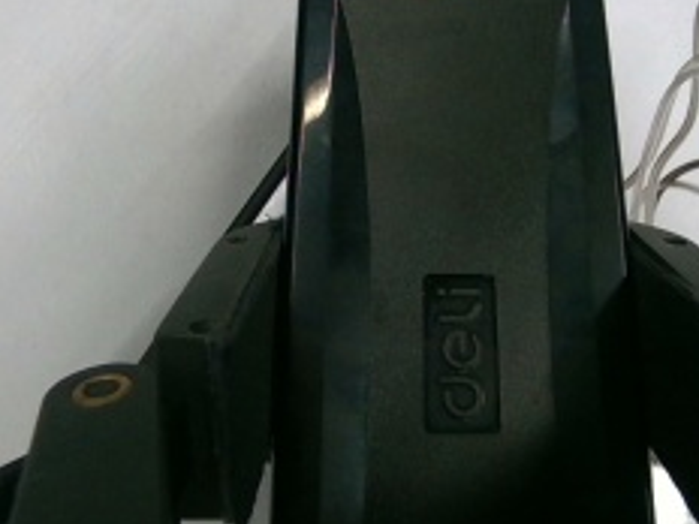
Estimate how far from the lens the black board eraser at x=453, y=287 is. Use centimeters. 7.8 centimeters.
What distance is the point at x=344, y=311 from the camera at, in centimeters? 7.8 centimeters.
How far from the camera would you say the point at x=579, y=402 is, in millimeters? 75 millimeters.
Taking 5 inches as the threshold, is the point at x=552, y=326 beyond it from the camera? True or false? False.
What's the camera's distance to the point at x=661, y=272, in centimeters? 7.4 centimeters.
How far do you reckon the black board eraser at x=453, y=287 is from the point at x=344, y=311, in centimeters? 1.3 centimeters.
